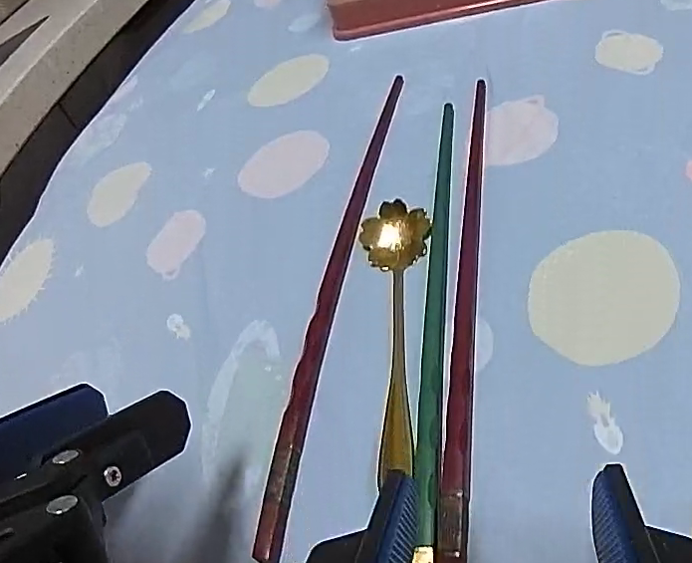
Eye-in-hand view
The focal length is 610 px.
* **true distance the dark red chopstick seen at (463,305) to the point at (3,83) (inches):** 18.5
* **camera proximity the point at (414,82) vs the dark red chopstick seen at (463,305):** dark red chopstick seen at (463,305)
* **depth to the point at (3,83) (inches):** 18.3
* **Euclidean the point at (174,260)–the point at (154,230) (inches):** 1.4
* **distance camera to the point at (174,260) (inches):** 11.5
